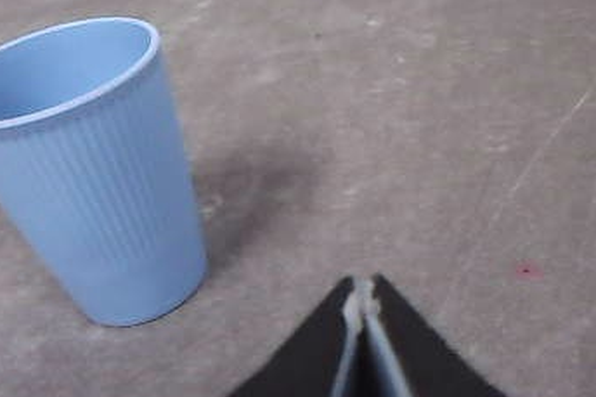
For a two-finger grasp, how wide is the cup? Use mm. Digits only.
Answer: 71
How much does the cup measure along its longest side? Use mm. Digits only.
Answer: 121
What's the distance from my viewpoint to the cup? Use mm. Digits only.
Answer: 255
